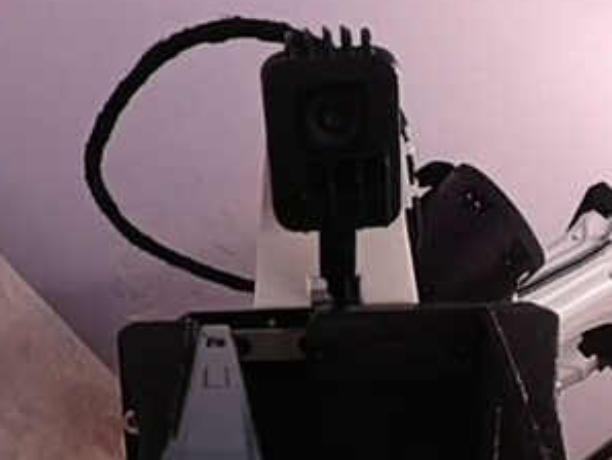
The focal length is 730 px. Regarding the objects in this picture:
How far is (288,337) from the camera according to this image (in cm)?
20.8

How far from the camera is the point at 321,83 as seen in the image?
183 mm

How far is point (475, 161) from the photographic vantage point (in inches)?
28.70

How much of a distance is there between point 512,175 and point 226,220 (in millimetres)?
298

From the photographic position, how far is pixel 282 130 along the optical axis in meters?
0.186

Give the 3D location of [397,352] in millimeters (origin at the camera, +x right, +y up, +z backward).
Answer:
(26, -34, -204)

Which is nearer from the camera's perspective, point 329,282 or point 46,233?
point 329,282

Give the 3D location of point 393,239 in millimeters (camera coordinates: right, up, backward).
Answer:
(26, -3, -219)

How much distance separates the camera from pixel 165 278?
0.750m

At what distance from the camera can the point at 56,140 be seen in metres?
0.734

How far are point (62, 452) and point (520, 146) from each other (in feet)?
1.721

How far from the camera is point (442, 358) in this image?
8.04 inches

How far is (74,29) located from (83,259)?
24.7cm

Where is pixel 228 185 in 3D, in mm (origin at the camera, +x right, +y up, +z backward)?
(-78, 45, -738)

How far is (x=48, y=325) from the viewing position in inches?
25.12

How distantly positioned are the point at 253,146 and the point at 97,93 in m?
0.173

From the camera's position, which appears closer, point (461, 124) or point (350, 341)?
point (350, 341)

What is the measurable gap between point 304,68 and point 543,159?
60.0 centimetres

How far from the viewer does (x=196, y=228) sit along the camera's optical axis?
2.441 ft

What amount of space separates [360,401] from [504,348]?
0.146 feet

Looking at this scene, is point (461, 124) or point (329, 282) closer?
point (329, 282)
